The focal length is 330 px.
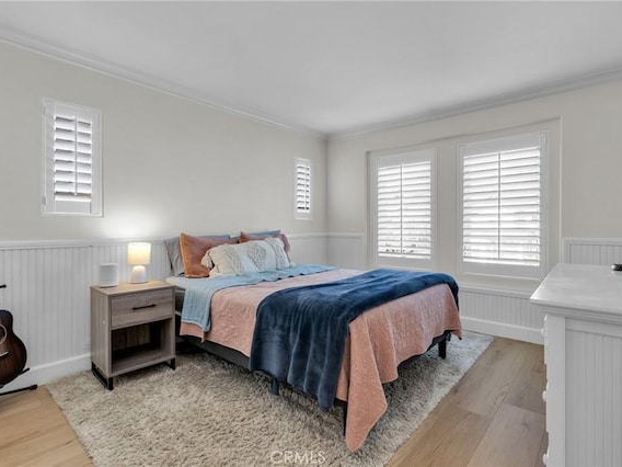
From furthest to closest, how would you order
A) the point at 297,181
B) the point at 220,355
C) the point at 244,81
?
the point at 297,181
the point at 244,81
the point at 220,355

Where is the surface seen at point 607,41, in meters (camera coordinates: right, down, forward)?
(2.22, -1.44, 2.49)

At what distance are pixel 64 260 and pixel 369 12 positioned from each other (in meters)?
2.93

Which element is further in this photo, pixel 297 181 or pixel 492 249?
pixel 297 181

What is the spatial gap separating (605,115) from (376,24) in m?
2.40

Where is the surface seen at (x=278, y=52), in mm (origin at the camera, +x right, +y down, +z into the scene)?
(-258, -1450, 2654)

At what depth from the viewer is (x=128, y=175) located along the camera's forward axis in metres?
3.03

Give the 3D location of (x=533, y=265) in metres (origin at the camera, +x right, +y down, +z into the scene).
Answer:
(2.33, 0.34, 3.47)

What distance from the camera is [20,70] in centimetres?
247

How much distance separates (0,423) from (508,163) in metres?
4.74

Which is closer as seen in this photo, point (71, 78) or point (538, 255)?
point (71, 78)

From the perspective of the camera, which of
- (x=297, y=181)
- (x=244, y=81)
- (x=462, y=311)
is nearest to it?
(x=244, y=81)

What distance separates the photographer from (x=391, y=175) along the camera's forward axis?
4.57 meters

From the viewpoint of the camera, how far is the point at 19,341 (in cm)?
226

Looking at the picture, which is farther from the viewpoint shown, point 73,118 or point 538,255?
point 538,255

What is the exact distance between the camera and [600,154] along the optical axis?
10.1 ft

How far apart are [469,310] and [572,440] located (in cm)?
283

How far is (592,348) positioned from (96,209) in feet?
11.0

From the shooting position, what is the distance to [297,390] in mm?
2111

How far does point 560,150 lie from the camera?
10.8 feet

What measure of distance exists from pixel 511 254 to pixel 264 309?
9.35 feet

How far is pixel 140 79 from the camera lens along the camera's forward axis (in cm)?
308

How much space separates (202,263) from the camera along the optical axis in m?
3.22
